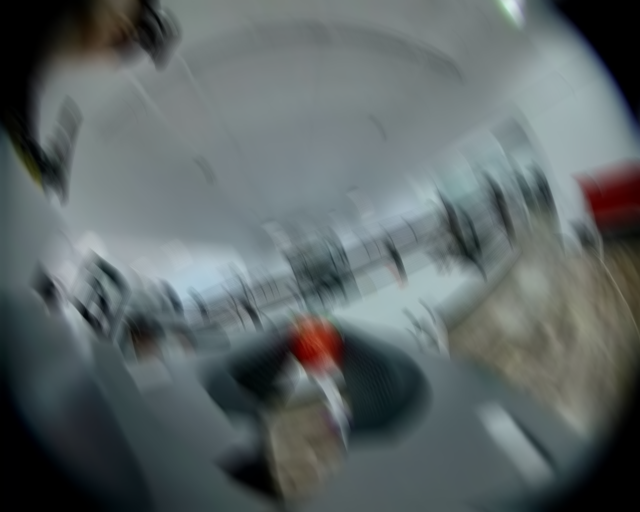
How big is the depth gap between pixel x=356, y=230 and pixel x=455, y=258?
5.69 m
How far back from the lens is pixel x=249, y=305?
1.19 m
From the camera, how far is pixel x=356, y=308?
0.89 m
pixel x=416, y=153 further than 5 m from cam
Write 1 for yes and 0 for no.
0
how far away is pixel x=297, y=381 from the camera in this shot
1.22 m
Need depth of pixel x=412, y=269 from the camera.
1.12 m
